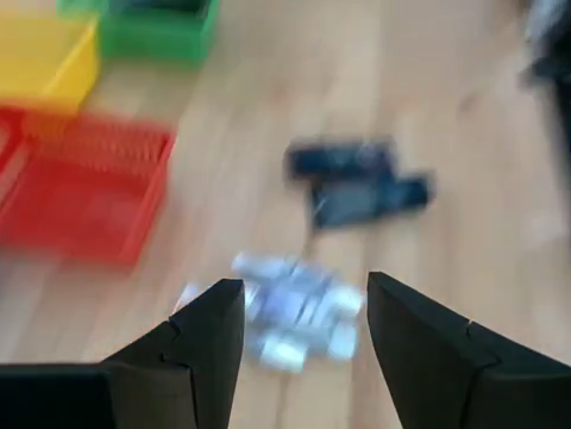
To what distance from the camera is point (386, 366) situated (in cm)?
9.3

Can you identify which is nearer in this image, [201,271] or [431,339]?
[431,339]

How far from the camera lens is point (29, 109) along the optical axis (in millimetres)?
288

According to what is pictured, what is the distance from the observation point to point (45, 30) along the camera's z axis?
1.188 feet

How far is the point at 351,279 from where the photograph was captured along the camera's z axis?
12.02 inches

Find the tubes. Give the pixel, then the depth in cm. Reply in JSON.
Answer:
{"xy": [289, 312], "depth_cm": 26.6}

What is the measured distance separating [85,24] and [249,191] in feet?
0.723

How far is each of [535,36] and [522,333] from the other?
37.9 centimetres

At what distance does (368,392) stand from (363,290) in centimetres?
7.3

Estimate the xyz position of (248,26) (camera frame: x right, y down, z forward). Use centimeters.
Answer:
(-4.4, -21.9, 44.9)

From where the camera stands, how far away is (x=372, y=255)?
0.317 meters

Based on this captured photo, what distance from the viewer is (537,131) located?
0.403 metres

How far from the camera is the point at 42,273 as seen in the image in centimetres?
28.3

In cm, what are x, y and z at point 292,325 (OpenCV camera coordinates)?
(0.4, 7.6, 26.4)

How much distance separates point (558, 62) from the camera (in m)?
0.451

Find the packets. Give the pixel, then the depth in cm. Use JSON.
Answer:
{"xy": [357, 190], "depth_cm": 32.0}

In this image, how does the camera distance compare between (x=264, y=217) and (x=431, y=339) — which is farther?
(x=264, y=217)

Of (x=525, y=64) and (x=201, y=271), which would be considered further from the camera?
(x=525, y=64)

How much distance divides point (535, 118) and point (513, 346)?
0.428m
